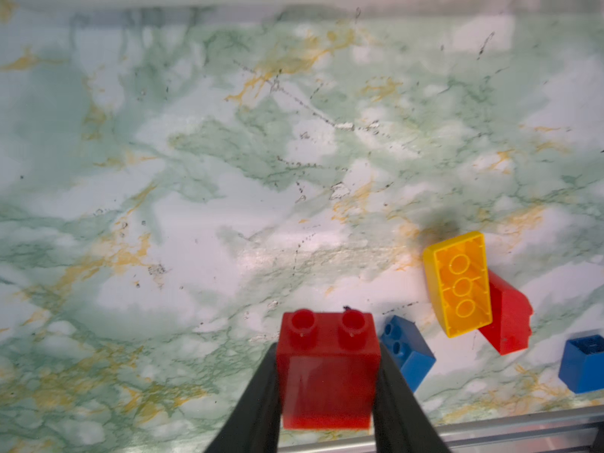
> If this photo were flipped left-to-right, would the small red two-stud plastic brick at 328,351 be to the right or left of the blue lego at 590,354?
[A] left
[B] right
[B]
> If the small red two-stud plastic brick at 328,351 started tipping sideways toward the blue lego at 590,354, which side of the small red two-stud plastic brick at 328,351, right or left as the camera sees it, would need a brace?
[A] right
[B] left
[A]
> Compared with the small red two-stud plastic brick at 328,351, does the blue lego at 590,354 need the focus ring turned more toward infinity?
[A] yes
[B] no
[A]
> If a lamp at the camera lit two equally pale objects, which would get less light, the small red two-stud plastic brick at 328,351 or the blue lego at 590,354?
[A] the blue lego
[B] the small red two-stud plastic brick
[A]
